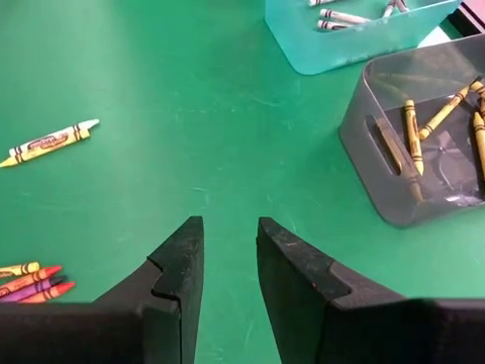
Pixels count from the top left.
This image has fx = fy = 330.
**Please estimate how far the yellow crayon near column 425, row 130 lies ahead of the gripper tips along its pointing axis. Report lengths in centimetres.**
~22.6 centimetres

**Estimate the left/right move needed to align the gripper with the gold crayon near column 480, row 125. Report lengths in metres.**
0.266 metres right

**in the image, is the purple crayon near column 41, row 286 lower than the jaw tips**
Yes

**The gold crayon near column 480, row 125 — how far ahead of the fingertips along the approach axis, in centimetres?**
~22.9 centimetres

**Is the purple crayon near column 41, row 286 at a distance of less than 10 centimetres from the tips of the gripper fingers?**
No

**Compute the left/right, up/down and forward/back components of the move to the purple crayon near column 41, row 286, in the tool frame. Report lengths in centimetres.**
14.7 centimetres left; 12.4 centimetres down; 12.9 centimetres forward

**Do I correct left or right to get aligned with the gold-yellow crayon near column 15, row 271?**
Left

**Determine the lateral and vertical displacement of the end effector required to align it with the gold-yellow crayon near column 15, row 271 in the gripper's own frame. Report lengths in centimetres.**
17.2 centimetres left; 11.5 centimetres down

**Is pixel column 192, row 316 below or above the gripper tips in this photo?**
Below

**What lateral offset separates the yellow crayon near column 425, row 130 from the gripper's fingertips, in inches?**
8.3 inches right

